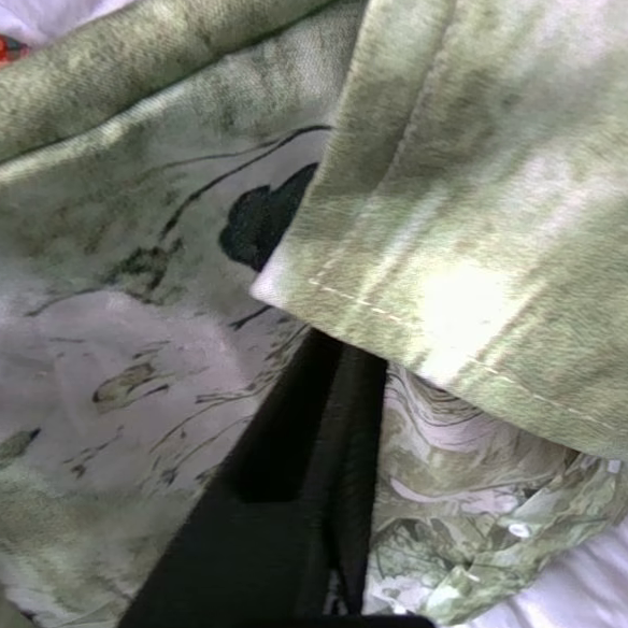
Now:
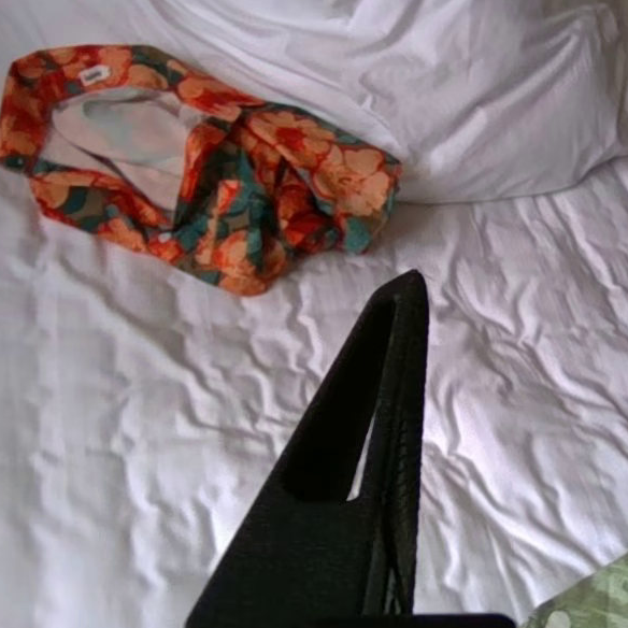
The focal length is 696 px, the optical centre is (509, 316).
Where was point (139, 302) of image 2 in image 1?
out of view
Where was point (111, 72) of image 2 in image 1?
out of view
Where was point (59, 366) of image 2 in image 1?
out of view
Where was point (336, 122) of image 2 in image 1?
out of view
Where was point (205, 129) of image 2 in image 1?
out of view
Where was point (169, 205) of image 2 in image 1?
out of view
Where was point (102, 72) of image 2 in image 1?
out of view
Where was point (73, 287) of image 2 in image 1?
out of view
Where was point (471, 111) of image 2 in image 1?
out of view
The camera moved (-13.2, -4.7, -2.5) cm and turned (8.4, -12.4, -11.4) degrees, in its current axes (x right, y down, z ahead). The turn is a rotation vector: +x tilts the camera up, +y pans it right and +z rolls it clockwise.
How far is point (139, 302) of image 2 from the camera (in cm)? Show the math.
In image 1: out of view, so can't triangulate
Depth by eye ≈ 72.2 cm
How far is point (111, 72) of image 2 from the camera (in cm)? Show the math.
In image 1: out of view, so can't triangulate
Depth by eye ≈ 78.0 cm
